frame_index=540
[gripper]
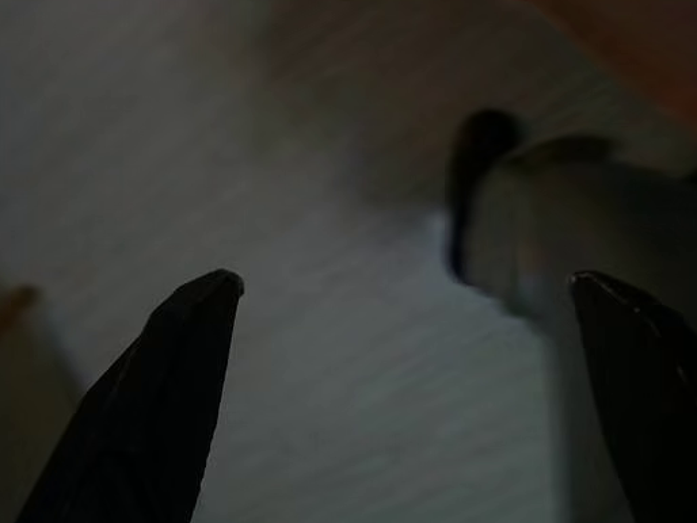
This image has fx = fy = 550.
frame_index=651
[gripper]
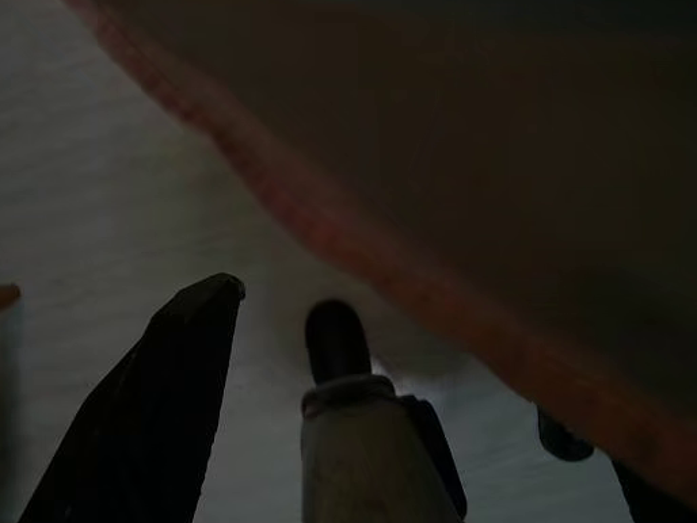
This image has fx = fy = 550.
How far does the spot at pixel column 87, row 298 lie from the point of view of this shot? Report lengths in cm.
66.3

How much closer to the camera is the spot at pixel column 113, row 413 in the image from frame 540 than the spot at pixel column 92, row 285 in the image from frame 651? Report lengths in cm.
59.0

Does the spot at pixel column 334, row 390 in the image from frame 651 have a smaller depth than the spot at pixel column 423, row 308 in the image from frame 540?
yes

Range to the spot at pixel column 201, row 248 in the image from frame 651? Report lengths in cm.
62.6

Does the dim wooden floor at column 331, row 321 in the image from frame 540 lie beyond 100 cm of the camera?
no

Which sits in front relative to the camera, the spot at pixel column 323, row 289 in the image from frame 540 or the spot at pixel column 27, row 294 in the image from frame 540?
spot at pixel column 323, row 289 in the image from frame 540

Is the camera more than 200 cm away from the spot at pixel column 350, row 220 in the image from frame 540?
no

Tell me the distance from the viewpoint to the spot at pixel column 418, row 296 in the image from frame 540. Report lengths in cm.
62.8

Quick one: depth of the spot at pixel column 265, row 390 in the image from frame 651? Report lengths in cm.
64.8

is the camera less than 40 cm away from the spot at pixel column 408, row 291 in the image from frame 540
no

